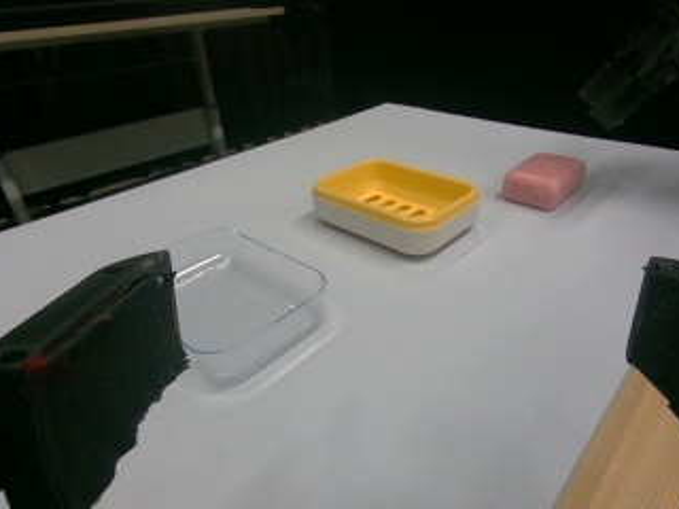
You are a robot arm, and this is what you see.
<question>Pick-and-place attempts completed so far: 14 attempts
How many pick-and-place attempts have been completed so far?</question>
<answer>So far, 14 attempts have been completed.</answer>
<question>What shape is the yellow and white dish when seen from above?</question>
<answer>Rectangle with rounded corners</answer>
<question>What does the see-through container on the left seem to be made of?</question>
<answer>Clear plastic</answer>
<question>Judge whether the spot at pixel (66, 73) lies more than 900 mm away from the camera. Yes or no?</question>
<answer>Yes.</answer>
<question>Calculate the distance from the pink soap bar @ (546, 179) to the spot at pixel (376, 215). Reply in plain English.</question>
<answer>Straight-line distance, the pink soap bar @ (546, 179) to the spot at pixel (376, 215): 169 mm.</answer>
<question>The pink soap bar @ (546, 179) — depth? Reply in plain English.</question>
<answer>From the viewpoint of this photo, the pink soap bar @ (546, 179) is 408 mm away.</answer>
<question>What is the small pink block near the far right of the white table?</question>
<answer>A bar of soap</answer>
